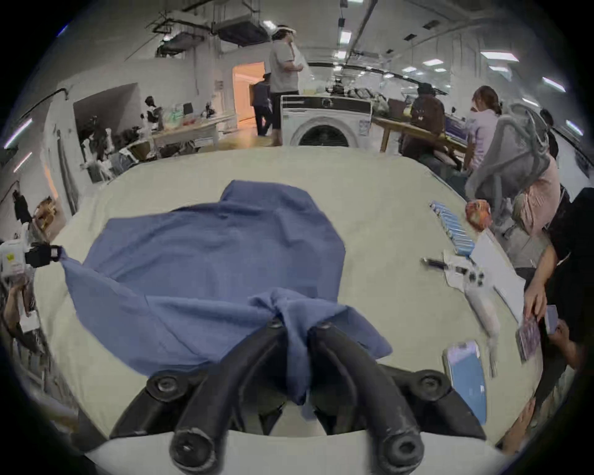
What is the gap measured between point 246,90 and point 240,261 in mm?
6534

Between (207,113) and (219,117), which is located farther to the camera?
(207,113)

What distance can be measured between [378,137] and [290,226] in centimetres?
114.8

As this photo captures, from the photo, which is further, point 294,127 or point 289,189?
point 294,127

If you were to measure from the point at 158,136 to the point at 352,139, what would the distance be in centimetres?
136.8

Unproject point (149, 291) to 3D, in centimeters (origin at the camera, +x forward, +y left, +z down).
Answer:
(20.5, 23.3, 8.5)

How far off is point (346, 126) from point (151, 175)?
117.2 cm

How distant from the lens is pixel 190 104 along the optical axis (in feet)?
11.76

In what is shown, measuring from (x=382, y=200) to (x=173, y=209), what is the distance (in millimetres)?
552

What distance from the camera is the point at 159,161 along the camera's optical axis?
0.87 m

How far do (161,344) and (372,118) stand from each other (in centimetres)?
133.6

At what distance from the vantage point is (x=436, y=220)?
0.35 m

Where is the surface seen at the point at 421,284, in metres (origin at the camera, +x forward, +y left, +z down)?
(0.227, -0.196, 0.073)

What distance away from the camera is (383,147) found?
1.02 metres

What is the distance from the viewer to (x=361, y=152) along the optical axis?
30.25 inches

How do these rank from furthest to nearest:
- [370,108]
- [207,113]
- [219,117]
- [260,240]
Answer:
[207,113] → [219,117] → [370,108] → [260,240]

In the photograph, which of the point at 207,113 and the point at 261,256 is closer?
the point at 261,256

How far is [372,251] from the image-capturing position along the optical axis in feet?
0.92

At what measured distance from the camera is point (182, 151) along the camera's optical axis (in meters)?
3.01

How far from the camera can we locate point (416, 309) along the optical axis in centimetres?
19.8

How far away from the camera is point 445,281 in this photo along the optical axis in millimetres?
224

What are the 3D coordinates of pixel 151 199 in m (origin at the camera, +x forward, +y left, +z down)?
(0.452, 0.492, -0.130)

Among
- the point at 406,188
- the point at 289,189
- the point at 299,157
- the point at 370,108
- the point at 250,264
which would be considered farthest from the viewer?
the point at 370,108
